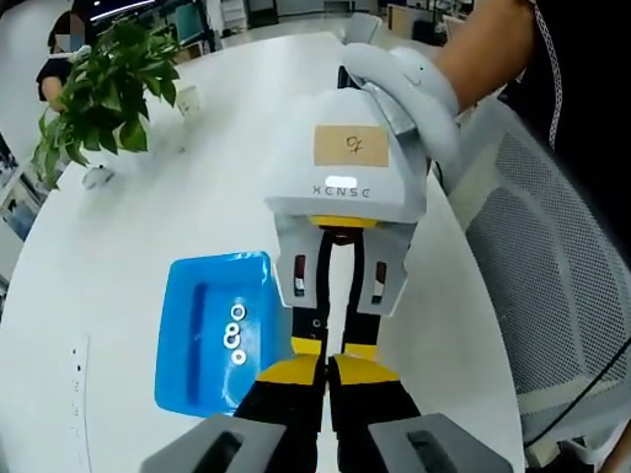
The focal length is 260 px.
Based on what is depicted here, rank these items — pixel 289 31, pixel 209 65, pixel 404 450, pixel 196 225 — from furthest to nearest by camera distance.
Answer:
pixel 289 31
pixel 209 65
pixel 196 225
pixel 404 450

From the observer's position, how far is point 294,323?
0.163 meters

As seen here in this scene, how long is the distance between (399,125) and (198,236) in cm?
34.1

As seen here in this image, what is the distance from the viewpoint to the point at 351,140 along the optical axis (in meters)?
0.084

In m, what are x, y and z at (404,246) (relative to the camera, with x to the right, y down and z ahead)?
(0.053, 0.006, 0.150)

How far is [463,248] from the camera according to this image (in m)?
0.301

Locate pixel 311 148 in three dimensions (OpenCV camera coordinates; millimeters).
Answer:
(-1, -30, 86)

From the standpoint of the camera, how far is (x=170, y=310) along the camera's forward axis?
240 millimetres

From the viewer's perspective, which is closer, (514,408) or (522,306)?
(514,408)

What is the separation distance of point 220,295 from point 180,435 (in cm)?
18.4

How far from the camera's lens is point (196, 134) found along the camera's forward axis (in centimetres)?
54.2

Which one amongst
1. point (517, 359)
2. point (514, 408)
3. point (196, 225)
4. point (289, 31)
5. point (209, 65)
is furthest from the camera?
point (289, 31)

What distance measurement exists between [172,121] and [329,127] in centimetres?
74.7

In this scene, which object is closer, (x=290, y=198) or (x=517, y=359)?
(x=290, y=198)

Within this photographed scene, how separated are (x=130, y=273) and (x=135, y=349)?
12.6cm

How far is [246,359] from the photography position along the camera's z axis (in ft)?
0.812

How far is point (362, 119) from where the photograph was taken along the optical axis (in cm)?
8.5

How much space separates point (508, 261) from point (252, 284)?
0.339 m

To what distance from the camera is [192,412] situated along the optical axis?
0.176 meters

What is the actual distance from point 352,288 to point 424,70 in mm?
131

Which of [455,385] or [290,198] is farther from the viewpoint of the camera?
[455,385]

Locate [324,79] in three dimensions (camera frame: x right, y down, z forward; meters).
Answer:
(0.021, -0.462, 0.662)

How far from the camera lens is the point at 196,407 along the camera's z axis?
20.5 cm
